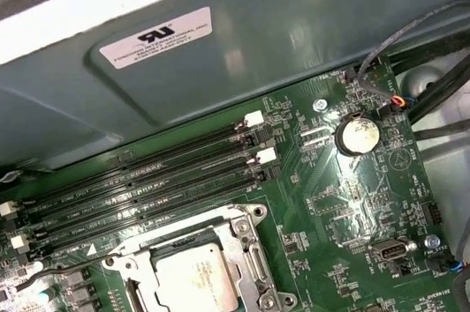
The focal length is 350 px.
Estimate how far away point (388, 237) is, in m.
0.200
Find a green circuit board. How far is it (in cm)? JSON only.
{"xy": [333, 203], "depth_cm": 20.1}
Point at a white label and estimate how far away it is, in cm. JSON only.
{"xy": [190, 26], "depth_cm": 9.4}
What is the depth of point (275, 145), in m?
0.201
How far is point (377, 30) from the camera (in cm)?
15.6
